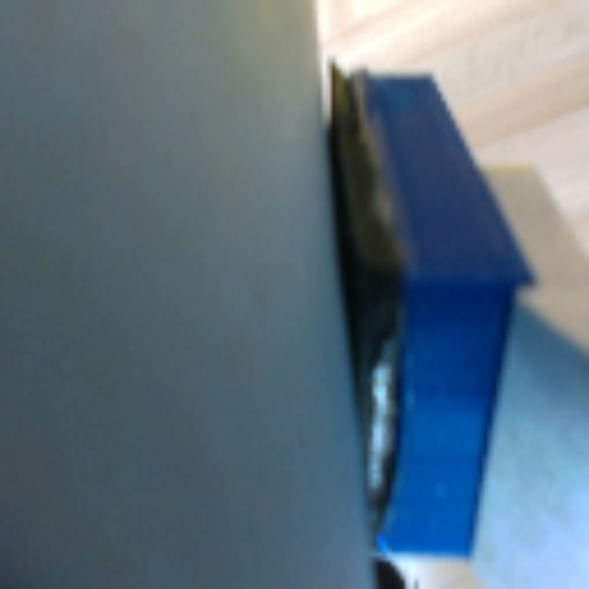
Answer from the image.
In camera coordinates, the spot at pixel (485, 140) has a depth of 17 inches.
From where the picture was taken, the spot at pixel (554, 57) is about 15 inches away.
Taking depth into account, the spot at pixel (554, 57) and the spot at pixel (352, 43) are 6 inches apart.
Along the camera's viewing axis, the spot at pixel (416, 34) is 15 inches out.
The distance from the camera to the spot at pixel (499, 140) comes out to 17 inches.
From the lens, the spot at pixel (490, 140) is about 17 inches away.
